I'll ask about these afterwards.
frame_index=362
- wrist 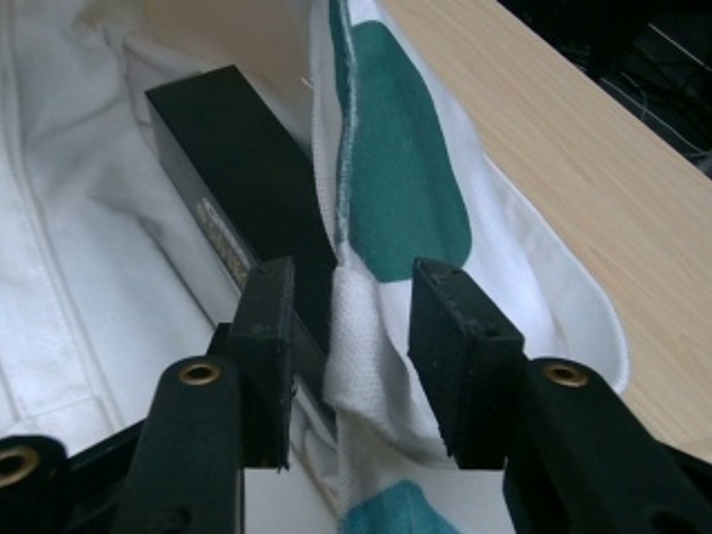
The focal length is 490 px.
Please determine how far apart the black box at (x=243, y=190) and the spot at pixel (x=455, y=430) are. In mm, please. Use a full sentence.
Going straight from the black box at (x=243, y=190) to the spot at pixel (x=455, y=430) covers 150 mm.

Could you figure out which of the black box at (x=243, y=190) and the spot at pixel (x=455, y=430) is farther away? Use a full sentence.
For the black box at (x=243, y=190) versus the spot at pixel (x=455, y=430), the deeper object is the black box at (x=243, y=190).

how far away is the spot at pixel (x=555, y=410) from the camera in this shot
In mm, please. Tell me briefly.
The spot at pixel (x=555, y=410) sits 64 mm from the camera.

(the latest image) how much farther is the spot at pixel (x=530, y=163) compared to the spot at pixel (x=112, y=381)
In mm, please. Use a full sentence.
Behind the spot at pixel (x=112, y=381), at a greater camera distance, sits the spot at pixel (x=530, y=163), by 187 mm.

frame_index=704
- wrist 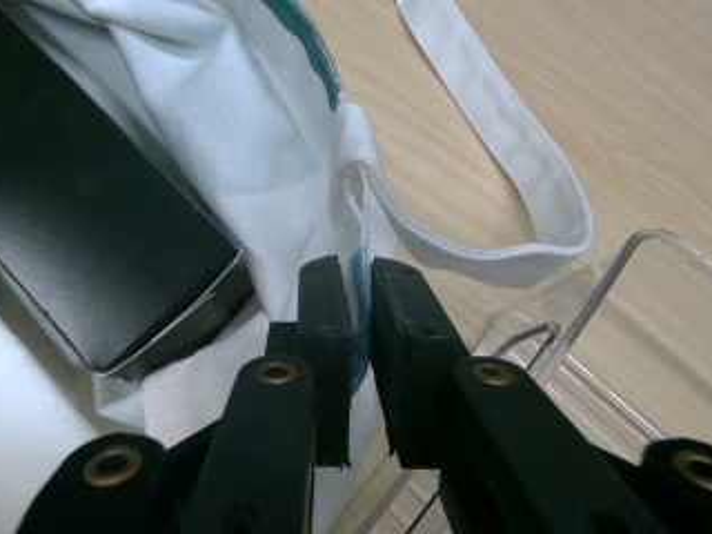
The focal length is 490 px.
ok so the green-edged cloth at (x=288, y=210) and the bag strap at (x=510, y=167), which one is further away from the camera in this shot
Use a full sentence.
Of the green-edged cloth at (x=288, y=210) and the bag strap at (x=510, y=167), the one with the larger depth is the bag strap.

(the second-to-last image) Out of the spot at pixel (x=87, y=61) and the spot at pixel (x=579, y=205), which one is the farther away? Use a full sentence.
Comparing how far the spot at pixel (x=87, y=61) and the spot at pixel (x=579, y=205) are from the camera, the farther is the spot at pixel (x=579, y=205).

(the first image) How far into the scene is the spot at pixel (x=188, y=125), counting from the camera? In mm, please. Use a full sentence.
The distance between the lens and the spot at pixel (x=188, y=125) is 214 mm.

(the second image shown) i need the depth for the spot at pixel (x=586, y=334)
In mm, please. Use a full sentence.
The distance between the lens and the spot at pixel (x=586, y=334) is 211 mm.

